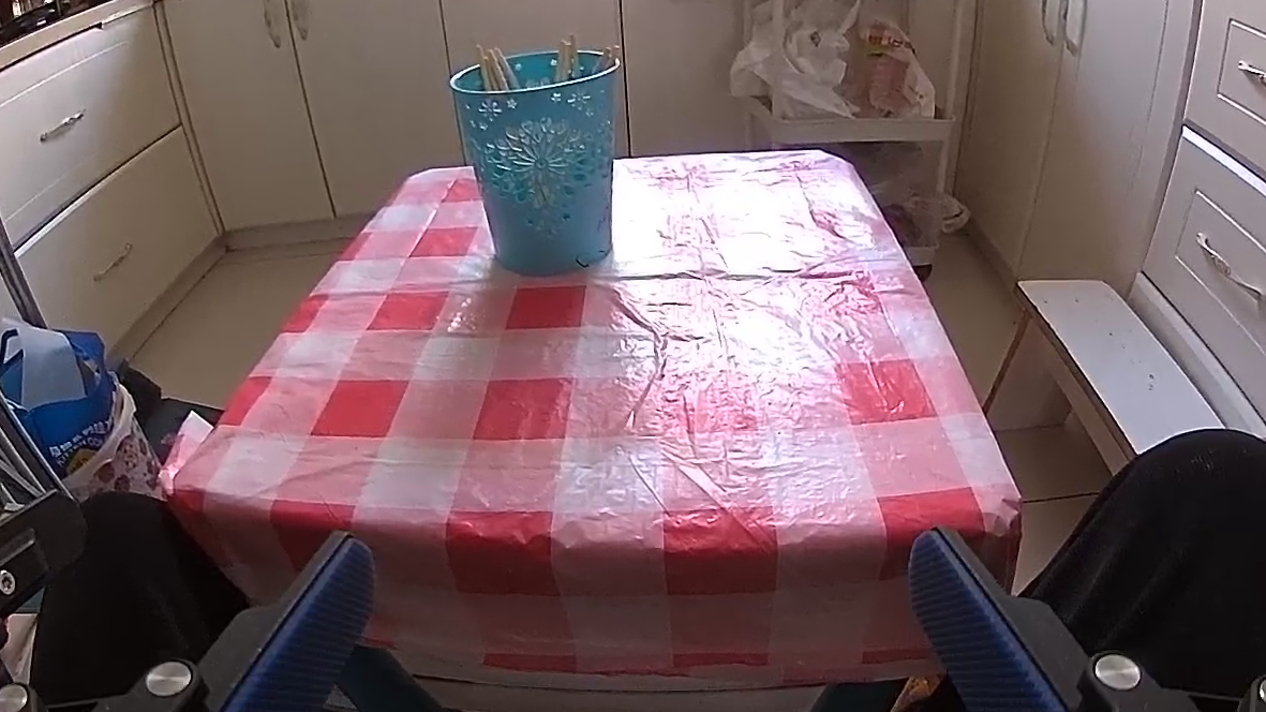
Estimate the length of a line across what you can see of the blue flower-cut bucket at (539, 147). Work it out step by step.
Actual span: about 11.0 cm
Edges: (471, 162), (612, 162)
Span in the image = 612 - 471 = 141 px
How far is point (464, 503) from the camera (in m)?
0.338
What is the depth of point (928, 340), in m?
0.429
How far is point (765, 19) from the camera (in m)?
1.069
